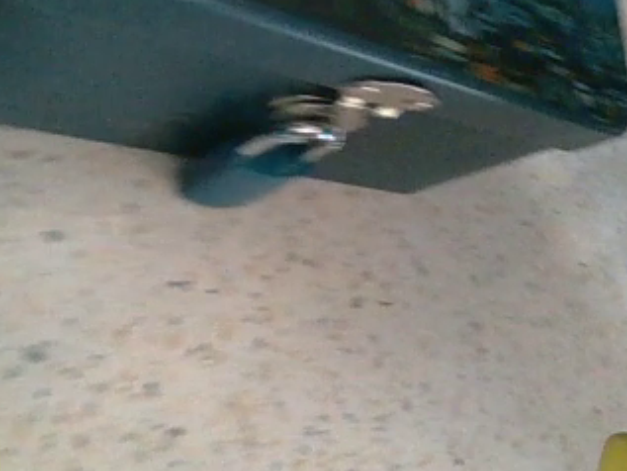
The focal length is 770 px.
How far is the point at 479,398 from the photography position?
0.256m

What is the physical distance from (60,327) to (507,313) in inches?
6.44

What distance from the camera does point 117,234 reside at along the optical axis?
18.2cm

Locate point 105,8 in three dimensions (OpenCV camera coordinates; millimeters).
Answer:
(-32, -35, 114)

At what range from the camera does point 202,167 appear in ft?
0.613

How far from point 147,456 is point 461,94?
0.106 metres

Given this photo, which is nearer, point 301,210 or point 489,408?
point 301,210

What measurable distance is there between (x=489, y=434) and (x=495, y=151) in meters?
0.100

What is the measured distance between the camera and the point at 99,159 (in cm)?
18.2

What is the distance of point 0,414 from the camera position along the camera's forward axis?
6.18 inches

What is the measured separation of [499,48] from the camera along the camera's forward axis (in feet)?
0.550

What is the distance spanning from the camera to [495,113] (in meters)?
0.172

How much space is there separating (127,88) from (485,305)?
15.9cm

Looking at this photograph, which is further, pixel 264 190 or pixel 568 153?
pixel 568 153

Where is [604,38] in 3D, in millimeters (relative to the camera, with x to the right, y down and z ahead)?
(76, -52, 202)

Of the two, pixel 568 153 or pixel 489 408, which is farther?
pixel 568 153

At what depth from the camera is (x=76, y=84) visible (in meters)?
0.149
